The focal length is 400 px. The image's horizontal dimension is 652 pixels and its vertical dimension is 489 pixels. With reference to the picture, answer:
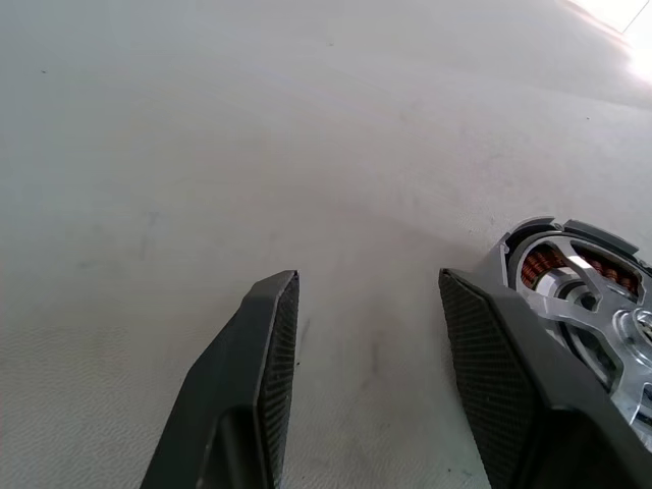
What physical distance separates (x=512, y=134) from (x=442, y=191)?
75 mm

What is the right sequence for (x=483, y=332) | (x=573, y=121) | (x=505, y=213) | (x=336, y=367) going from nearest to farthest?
1. (x=483, y=332)
2. (x=336, y=367)
3. (x=505, y=213)
4. (x=573, y=121)

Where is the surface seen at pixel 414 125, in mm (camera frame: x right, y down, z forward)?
(43, -59, 195)

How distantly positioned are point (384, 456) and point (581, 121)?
0.24 metres

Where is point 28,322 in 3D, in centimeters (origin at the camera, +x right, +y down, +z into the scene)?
(-7.3, 1.9, 9.8)

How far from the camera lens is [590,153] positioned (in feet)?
0.73

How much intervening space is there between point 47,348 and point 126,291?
0.88 inches

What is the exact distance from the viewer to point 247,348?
0.217ft

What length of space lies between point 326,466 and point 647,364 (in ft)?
0.27

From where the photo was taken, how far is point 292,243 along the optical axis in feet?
0.43

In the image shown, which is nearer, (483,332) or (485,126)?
(483,332)

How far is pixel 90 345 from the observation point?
0.319ft

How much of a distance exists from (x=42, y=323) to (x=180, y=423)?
0.06m

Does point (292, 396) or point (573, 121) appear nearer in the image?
point (292, 396)

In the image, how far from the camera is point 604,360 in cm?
10.1

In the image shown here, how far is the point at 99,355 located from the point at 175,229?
44 mm

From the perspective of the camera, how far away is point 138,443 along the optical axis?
0.283ft

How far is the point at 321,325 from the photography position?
0.363 ft

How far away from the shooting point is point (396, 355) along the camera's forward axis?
4.24 inches

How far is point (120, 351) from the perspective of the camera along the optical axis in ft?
0.32

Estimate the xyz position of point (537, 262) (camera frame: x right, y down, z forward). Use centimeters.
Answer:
(6.5, 0.5, 12.2)

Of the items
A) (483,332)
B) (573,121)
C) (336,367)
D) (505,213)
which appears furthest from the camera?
(573,121)
